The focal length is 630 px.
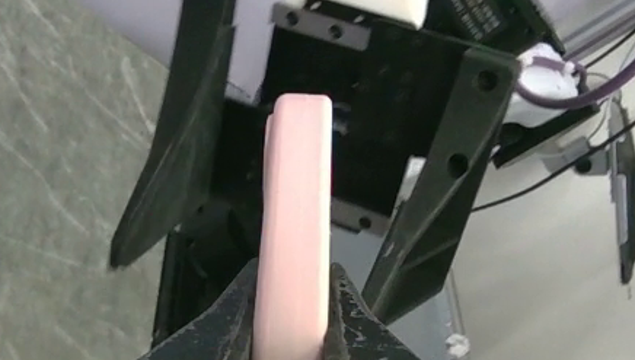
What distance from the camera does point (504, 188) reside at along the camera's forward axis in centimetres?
124.9

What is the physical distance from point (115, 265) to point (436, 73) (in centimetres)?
14.3

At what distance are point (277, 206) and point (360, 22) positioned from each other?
0.166 metres

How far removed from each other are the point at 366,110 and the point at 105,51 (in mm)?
505

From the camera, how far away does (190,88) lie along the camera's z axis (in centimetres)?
25.1

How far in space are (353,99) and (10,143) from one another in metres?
0.385

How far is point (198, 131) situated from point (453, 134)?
10.1cm

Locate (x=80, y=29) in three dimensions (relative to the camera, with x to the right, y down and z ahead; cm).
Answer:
(-25.1, -15.9, 67.3)

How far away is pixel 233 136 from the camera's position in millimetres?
284

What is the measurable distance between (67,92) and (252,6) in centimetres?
25.0

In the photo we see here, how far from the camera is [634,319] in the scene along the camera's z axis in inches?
73.04

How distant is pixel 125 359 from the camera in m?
0.513

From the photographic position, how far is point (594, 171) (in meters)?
0.881

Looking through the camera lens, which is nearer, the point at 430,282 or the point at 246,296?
the point at 246,296

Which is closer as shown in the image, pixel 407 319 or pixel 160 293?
pixel 160 293

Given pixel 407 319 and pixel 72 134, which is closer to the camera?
pixel 72 134

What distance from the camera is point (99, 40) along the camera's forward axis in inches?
27.14

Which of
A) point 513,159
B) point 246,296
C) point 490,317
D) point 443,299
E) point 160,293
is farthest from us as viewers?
point 490,317

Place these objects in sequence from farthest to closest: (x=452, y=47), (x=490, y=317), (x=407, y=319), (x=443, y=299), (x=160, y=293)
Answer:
1. (x=490, y=317)
2. (x=443, y=299)
3. (x=407, y=319)
4. (x=160, y=293)
5. (x=452, y=47)

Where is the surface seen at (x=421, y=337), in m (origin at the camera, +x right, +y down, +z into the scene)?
(0.151, 0.228, 0.903)

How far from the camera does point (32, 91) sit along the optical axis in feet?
1.907

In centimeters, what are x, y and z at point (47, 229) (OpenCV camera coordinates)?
(-22.2, 4.1, 51.8)

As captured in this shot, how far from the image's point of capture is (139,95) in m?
0.694
